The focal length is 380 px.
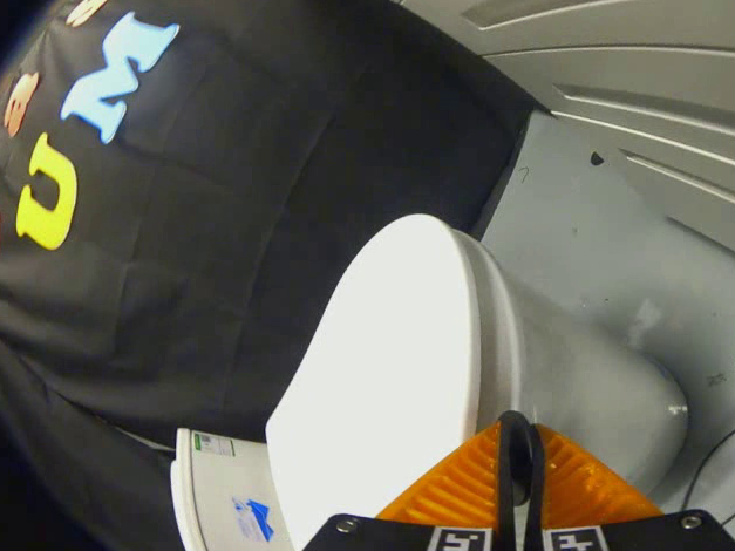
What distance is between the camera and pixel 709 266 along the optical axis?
37.1 cm

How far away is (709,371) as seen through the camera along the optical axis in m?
0.336

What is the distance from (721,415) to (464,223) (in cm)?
89.0

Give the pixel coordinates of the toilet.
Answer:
(585,380)

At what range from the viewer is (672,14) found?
0.275 ft

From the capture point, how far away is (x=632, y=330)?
47.3 cm

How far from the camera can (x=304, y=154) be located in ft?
3.012

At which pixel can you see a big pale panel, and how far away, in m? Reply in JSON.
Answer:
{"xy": [691, 87], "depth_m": 0.124}

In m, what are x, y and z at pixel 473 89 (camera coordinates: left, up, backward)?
(-0.259, 0.621, -0.971)

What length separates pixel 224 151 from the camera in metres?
0.872

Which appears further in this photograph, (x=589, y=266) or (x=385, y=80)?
(x=385, y=80)

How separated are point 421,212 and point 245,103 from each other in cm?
59.2

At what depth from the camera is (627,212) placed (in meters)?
0.535

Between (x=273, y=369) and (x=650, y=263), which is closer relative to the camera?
(x=650, y=263)

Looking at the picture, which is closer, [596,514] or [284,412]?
[596,514]

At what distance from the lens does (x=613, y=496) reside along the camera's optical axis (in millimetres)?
73

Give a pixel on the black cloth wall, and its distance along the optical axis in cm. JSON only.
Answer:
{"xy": [257, 216], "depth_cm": 94.0}

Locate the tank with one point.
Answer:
(222,521)

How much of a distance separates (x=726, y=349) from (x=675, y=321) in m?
0.095

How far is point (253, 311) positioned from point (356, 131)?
23.06 inches

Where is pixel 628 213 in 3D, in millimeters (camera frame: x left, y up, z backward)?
(-434, 124, -532)
